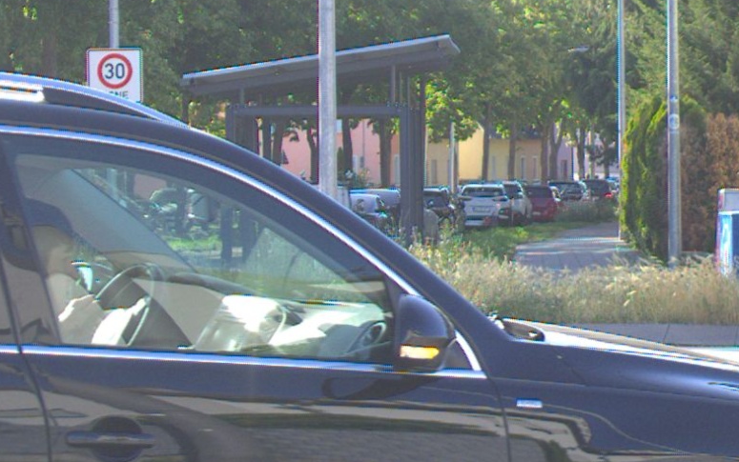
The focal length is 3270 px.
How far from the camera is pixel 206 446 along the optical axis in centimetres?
657

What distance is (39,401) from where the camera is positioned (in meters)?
6.49

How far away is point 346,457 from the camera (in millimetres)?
6743

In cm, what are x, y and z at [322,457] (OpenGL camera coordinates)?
(-10, -47, -675)

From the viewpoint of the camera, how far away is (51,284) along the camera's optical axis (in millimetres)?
8084

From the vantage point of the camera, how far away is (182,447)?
6.57 metres

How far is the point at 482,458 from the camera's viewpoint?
699 centimetres

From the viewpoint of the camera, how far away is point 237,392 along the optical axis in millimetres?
6687

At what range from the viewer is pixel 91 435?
256 inches

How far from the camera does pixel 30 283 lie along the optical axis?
8.18m
